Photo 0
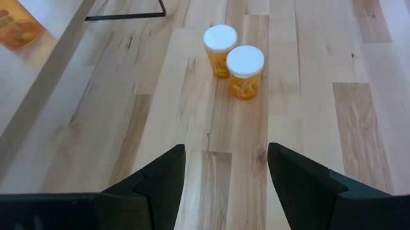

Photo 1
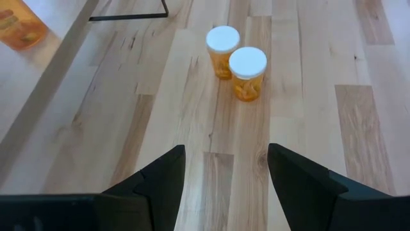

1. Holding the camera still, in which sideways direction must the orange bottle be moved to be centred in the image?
right
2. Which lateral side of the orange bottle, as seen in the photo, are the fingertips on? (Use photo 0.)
right
